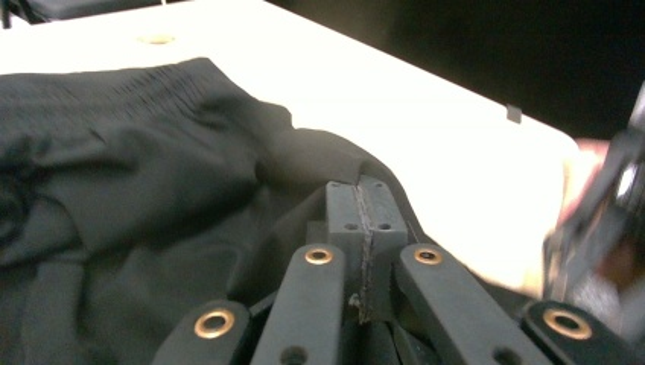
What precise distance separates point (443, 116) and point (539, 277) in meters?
0.23

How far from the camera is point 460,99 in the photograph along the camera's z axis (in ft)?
1.52

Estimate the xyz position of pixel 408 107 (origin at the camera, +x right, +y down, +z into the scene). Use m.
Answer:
(0.109, -0.096, 0.418)

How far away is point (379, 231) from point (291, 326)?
0.118ft

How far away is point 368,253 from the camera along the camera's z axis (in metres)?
0.08

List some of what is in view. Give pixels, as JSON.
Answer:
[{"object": "black cloth", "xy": [320, 160]}]

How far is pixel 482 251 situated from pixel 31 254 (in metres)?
0.31

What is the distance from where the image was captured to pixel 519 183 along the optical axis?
1.132 feet

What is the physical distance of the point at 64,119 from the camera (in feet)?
0.65

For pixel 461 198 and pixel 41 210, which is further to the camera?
pixel 461 198

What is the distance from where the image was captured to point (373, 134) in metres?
0.36

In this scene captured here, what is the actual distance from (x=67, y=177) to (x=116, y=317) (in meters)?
0.09

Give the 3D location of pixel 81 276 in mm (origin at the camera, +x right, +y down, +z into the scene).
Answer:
(-139, 54, 189)

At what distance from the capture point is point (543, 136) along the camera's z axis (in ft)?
1.42

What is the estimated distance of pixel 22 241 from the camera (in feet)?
0.61

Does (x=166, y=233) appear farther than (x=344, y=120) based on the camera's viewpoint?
No

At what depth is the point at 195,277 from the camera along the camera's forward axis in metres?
0.20

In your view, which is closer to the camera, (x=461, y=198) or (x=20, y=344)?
(x=20, y=344)
